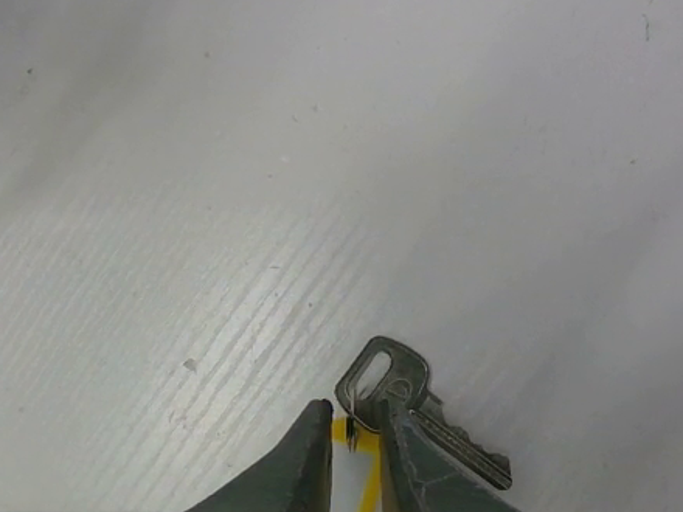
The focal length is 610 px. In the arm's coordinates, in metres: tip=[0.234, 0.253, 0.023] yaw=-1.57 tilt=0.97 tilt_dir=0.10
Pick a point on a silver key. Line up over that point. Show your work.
Silver key: at (360, 393)
Going straight down, the gripper lands at: (364, 408)
Offset right in the image ≈ -0.001 m
Offset up in the image ≈ 0.004 m
Image right, in the arm's axes = (cos(yaw), sin(yaw)) = (cos(-1.57), sin(-1.57)) = (0.001, -1.000)
Image up, in the arm's axes = (-sin(yaw), cos(yaw)) = (1.000, 0.001)
Move = offset right × image right + offset up × image up = -0.001 × (0.001, -1.000) + 0.004 × (1.000, 0.001) = (0.004, 0.001) m
Target = tip + move = (0.234, 0.253) + (0.004, 0.001) = (0.238, 0.254) m
Distance to move = √(0.004² + 0.001²) = 0.004 m
Lined up before the move (within 0.02 m)? 0.004 < 0.02, so yes
